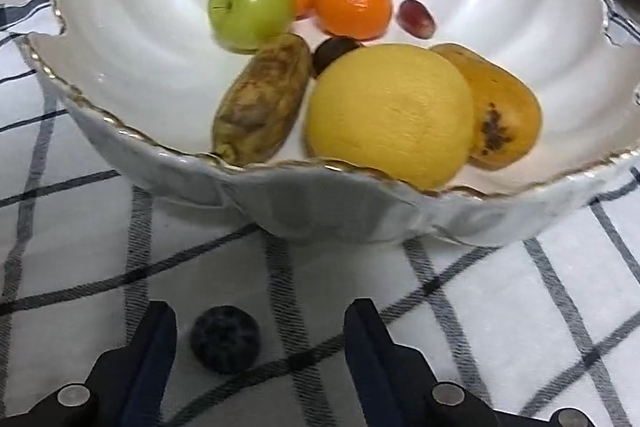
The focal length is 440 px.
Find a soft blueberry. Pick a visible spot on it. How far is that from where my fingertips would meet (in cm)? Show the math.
Where the fingertips would meet: pixel (262, 315), depth ~ 12.9 cm
Soft blueberry: pixel (226, 337), depth ~ 12.4 cm
Ahead = object depth - fingertip depth = 12.4 - 12.9 = -0.5 cm
Right of the fingertips ~ -1.1 cm
Down from the fingertips ~ 0.5 cm
Distance = sqrt(ahead**2 + right**2 + down**2) = sqrt((-0.5)**2 + (-1.1)**2 + 0.5**2) = 1.3 cm
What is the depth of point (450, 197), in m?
0.089
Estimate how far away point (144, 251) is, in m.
0.161
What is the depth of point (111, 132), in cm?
10.1
